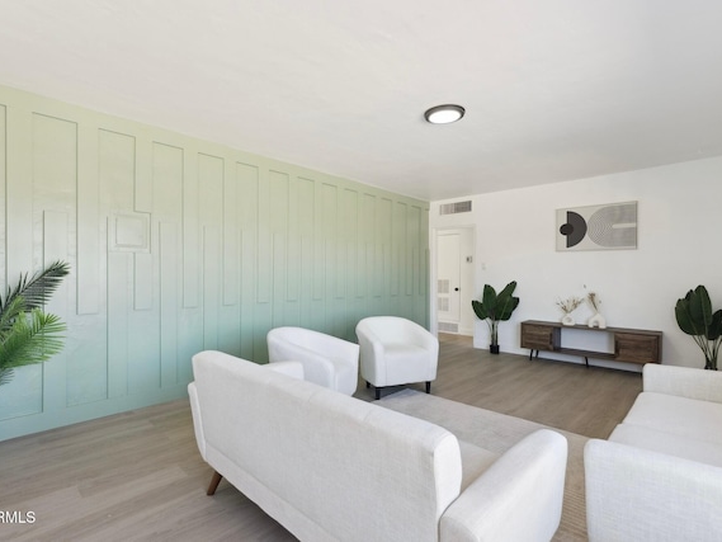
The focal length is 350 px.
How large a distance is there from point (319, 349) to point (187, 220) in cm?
185

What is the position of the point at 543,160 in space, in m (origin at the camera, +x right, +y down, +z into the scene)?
(2.20, -1.34, 4.28)

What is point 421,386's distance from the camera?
13.0 ft

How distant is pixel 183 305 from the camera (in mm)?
3393

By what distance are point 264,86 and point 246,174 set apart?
149cm

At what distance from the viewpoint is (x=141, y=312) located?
10.3 feet

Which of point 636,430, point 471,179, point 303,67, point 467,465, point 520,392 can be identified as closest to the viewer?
point 467,465

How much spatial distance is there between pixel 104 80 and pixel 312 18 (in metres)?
1.70

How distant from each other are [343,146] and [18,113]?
2715 millimetres

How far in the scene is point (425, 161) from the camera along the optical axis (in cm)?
431

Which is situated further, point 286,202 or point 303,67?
point 286,202

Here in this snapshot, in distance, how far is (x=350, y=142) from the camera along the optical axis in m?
3.69

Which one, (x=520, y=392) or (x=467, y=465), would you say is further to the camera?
(x=520, y=392)

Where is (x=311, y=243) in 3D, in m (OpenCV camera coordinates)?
(-0.67, -0.37, 4.60)

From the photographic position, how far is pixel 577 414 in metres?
3.29

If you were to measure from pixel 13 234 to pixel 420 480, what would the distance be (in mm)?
3310

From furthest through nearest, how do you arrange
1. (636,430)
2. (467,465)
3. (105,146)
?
(105,146)
(636,430)
(467,465)

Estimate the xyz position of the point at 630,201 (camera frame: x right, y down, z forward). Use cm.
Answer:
(358, -93, 475)

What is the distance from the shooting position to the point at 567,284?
5.23m

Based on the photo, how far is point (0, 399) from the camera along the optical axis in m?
2.48

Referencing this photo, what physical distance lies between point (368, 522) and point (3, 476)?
2.48 meters

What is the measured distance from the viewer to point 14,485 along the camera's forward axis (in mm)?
1988

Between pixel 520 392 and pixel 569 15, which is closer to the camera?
pixel 569 15
